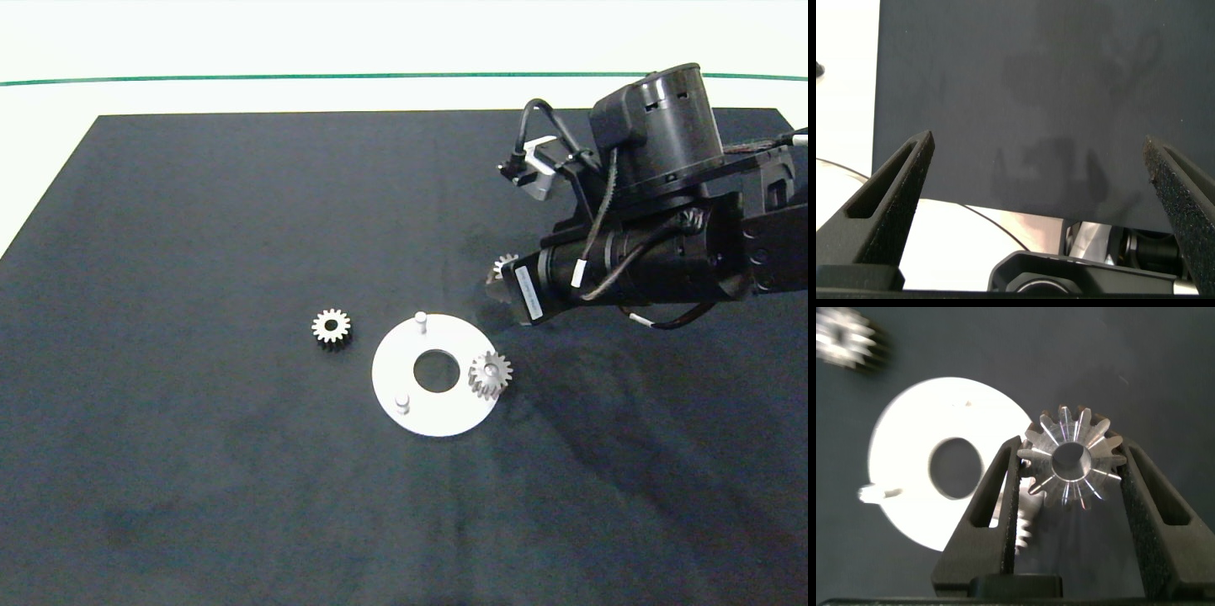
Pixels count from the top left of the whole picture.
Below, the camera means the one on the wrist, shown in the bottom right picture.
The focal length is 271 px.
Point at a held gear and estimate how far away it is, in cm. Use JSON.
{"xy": [1073, 464], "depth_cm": 11.2}
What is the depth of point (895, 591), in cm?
23.4
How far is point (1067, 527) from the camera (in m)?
0.212
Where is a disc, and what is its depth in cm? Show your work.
Location: (909, 487)
Endpoints: (887, 516), (983, 383)
Apparent span = sqrt((983 - 887)^2 + (516 - 383)^2) = 164 px
Actual span ≈ 13.2 cm
Depth = focal length * actual span / apparent span = 271 * 13.2 / 164 = 21.8 cm
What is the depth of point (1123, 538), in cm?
20.8
